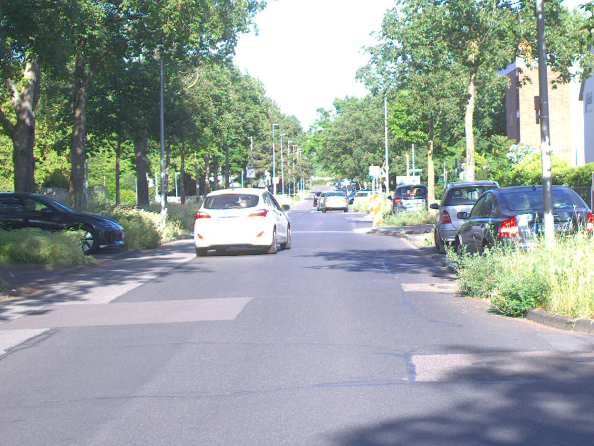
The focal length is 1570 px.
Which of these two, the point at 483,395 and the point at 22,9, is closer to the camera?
the point at 483,395

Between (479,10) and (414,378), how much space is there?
27.5m

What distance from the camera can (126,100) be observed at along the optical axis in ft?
193

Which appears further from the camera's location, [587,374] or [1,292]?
[1,292]

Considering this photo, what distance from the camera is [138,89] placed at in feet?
190

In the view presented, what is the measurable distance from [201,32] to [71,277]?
49.4 ft

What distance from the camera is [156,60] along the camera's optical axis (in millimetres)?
57504

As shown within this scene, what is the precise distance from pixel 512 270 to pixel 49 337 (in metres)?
7.26

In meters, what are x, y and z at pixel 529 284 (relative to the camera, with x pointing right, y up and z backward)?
(2.59, -0.68, -17.49)

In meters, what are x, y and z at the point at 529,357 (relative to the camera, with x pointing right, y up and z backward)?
(1.95, -1.12, -13.15)

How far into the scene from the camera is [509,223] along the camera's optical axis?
23.9m

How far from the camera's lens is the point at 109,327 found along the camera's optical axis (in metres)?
17.1

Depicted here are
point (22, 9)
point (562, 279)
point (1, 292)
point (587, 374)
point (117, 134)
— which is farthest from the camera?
point (117, 134)

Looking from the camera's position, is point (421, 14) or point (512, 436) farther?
point (421, 14)

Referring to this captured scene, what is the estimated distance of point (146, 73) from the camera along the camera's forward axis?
2251 inches

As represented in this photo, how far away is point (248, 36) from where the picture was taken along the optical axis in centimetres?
4415

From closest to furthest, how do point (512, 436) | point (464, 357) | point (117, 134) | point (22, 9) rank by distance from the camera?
point (512, 436) → point (464, 357) → point (22, 9) → point (117, 134)

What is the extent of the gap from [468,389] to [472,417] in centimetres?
152

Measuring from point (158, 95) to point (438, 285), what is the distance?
115 feet

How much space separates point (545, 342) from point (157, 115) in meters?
43.6

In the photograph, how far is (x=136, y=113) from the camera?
57.0 m

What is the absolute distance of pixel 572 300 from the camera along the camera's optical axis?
55.4ft

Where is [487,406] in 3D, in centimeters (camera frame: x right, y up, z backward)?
(124, -119, -1025)
